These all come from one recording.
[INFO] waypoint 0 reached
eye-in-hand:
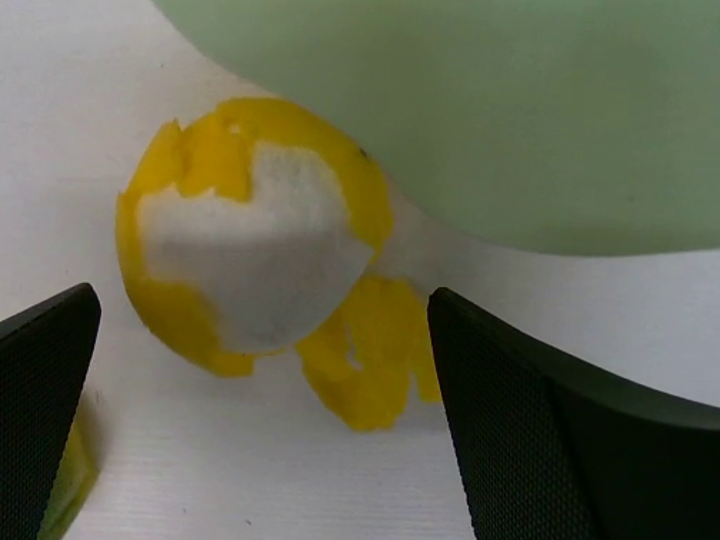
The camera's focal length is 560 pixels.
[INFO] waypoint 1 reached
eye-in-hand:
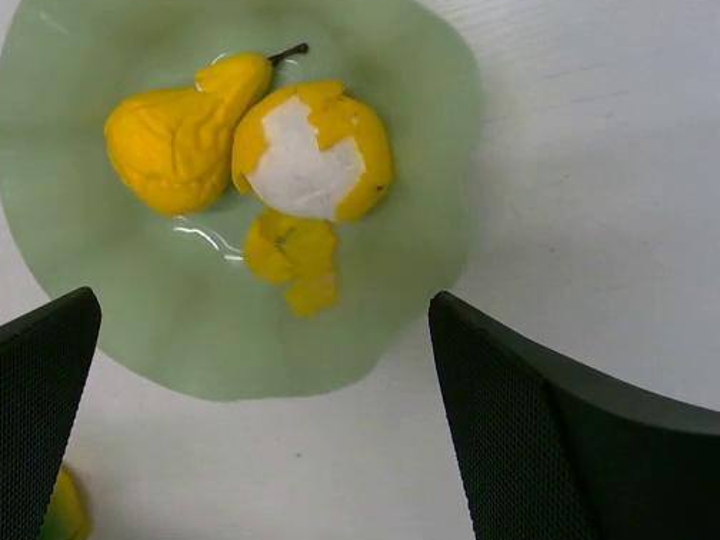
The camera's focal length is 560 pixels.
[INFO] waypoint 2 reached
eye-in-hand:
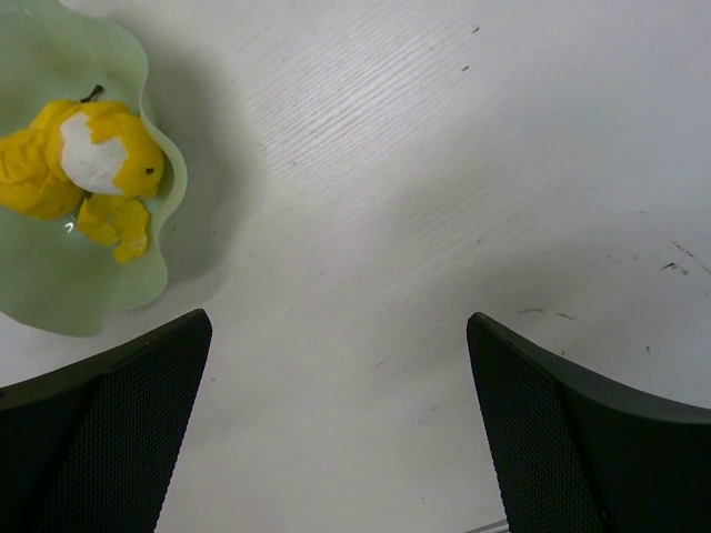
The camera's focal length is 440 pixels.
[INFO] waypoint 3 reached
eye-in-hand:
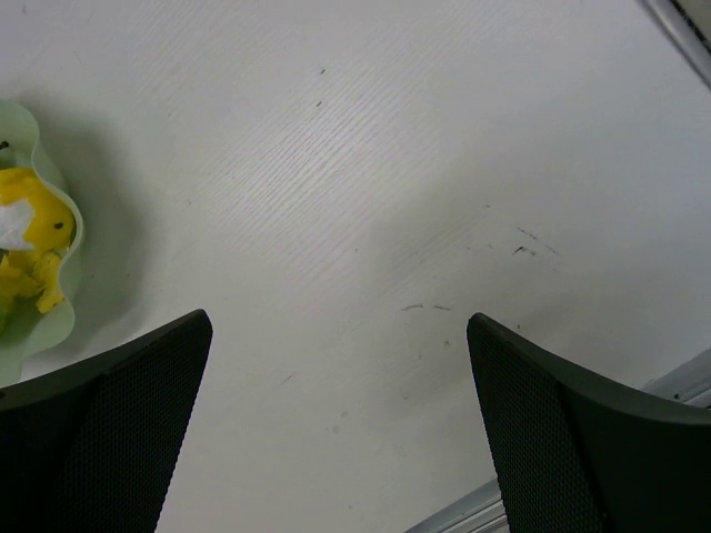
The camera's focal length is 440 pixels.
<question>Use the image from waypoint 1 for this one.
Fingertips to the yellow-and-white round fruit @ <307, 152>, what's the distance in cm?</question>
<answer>10.2</answer>
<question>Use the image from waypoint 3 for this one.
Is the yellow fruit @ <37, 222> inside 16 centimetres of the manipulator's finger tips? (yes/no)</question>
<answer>No.</answer>
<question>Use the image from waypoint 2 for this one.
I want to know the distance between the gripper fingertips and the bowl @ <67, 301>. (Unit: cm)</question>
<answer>27.6</answer>
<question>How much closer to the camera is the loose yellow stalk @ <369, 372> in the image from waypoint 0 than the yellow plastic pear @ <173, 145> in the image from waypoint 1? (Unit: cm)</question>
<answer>6.9</answer>
